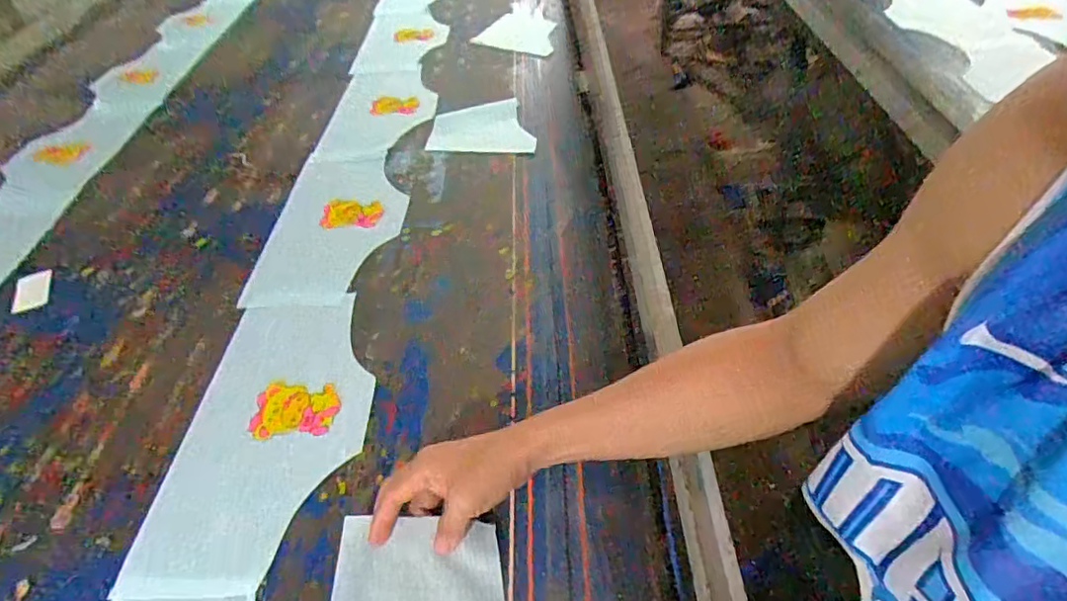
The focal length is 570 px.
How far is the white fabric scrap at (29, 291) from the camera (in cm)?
72.3
